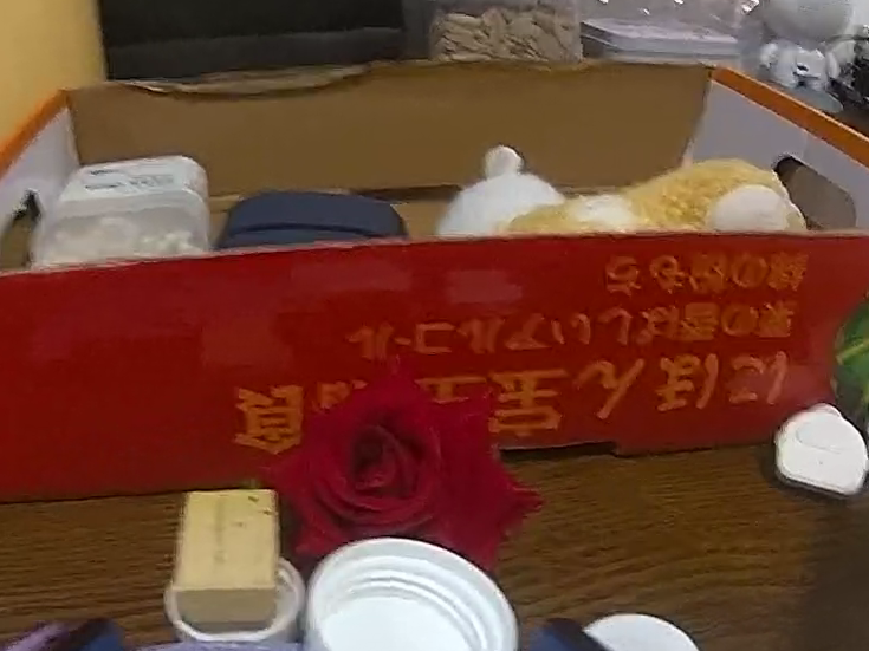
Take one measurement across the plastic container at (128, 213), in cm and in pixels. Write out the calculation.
True size: about 6.2 cm
Opposite edges: (43, 218), (209, 204)
Size in the image = sqrt((209 - 43)^2 + (218 - 204)^2) = 167 px
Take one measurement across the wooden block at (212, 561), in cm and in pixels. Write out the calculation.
True size: about 2.2 cm
Opposite edges: (176, 561), (278, 561)
Size in the image = 278 - 176 = 102 px
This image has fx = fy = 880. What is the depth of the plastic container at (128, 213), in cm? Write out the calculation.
Depth = focal length * true size / size in the image = 880 * 6.2 / 167 = 32.7 cm
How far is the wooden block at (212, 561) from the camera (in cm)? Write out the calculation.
Depth = focal length * true size / size in the image = 880 * 2.2 / 102 = 19.0 cm
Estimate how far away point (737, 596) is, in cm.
19.4
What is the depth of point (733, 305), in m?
0.212
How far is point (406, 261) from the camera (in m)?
0.199
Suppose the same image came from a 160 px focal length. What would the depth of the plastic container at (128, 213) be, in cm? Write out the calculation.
Depth = focal length * true size / size in the image = 160 * 6.2 / 167 = 5.9 cm
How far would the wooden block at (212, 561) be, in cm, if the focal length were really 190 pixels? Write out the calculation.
Depth = focal length * true size / size in the image = 190 * 2.2 / 102 = 4.1 cm
